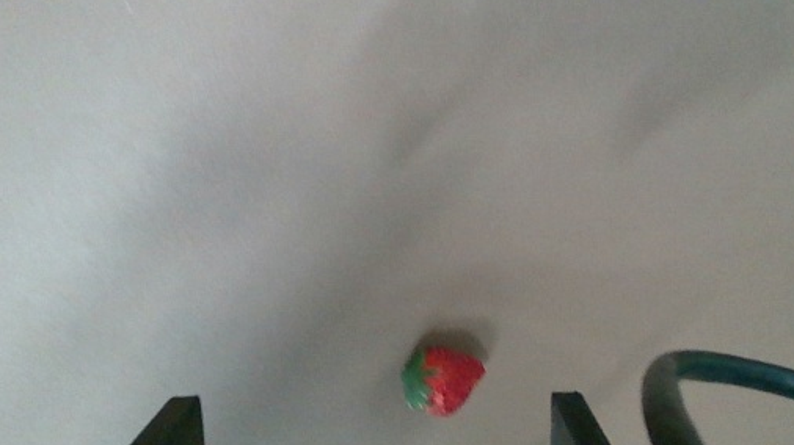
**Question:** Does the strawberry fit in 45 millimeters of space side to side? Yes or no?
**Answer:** yes

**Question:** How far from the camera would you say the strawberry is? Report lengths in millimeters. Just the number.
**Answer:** 276

